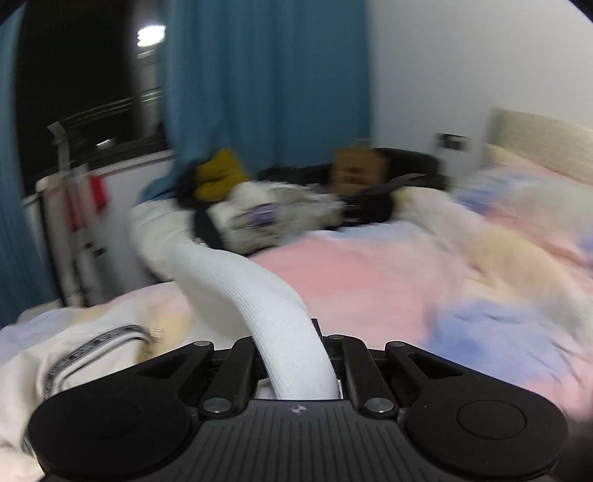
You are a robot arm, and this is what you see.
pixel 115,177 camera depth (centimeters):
120.7
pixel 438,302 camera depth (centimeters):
42.1
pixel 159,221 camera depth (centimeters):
95.8
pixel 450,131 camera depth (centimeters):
139.7
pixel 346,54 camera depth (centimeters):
153.7
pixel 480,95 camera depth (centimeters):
111.8
